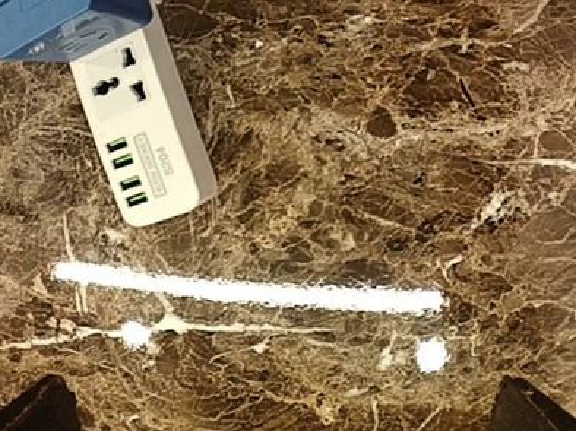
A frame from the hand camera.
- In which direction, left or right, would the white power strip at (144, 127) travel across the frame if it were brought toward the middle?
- right
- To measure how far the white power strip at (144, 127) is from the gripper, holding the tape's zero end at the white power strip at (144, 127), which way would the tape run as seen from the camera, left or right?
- right
